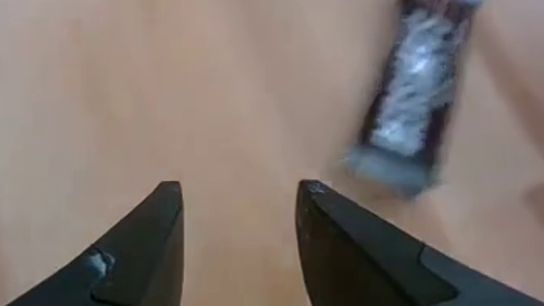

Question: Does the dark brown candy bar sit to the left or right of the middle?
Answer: right

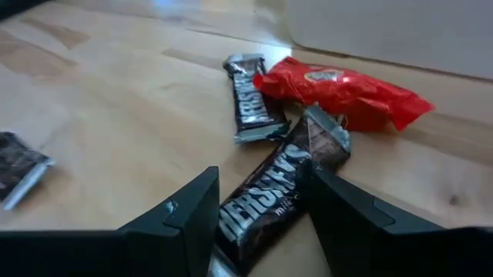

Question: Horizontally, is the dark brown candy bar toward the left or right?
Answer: left

